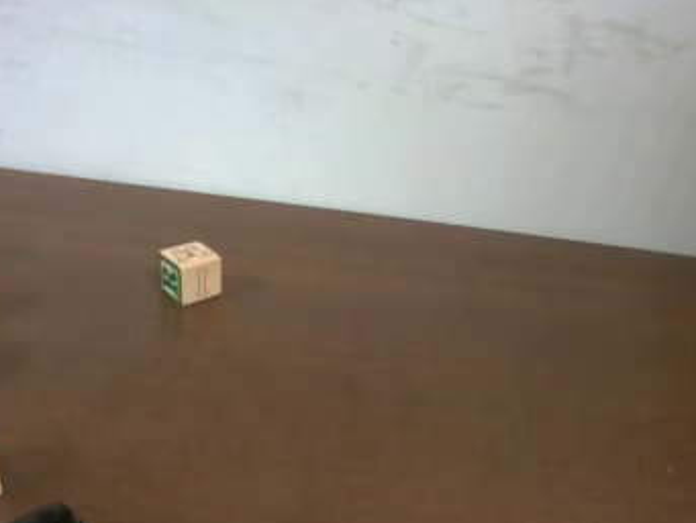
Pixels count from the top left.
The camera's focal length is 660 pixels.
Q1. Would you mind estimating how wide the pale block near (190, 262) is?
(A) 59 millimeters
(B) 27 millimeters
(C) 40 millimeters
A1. (C) 40 millimeters

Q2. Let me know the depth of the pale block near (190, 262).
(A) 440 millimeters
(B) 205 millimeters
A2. (A) 440 millimeters

